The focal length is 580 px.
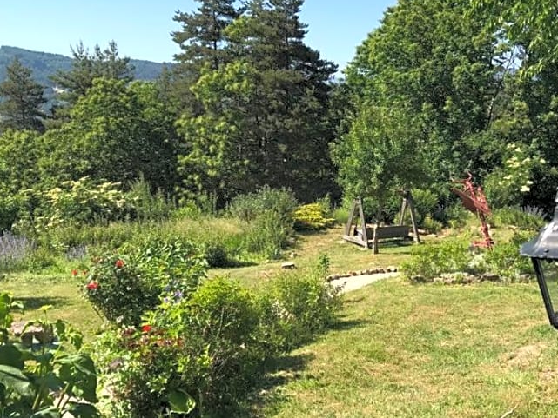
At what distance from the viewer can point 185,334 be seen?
4.69 metres

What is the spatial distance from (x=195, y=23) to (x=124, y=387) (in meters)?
28.6

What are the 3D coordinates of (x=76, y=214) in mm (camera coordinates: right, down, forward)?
(-5363, 141, 15974)

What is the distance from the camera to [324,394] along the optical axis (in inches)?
185

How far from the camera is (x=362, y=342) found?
6.01 meters

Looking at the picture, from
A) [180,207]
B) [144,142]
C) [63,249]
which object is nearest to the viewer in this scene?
[63,249]

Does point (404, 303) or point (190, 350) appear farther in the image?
point (404, 303)

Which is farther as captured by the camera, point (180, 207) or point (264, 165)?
point (264, 165)

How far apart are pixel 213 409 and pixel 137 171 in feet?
63.4

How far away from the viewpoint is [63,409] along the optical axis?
1.71 metres

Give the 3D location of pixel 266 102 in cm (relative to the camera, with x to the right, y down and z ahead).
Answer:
(-49, -442, 2443)

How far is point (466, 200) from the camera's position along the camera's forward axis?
474 inches

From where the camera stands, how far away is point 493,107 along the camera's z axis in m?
21.0

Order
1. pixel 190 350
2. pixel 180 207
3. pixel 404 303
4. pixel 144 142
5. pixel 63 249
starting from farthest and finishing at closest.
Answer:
pixel 144 142
pixel 180 207
pixel 63 249
pixel 404 303
pixel 190 350

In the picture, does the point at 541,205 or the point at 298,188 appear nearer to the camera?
the point at 541,205

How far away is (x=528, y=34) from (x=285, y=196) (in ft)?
37.2

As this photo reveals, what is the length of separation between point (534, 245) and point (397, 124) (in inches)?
518

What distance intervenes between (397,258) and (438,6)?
1337 cm

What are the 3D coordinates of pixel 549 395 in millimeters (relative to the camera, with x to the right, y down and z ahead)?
(2045, 1416, 4249)

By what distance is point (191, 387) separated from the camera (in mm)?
4416

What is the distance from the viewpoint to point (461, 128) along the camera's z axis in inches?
809

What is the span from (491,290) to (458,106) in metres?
13.9

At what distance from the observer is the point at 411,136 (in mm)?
14835
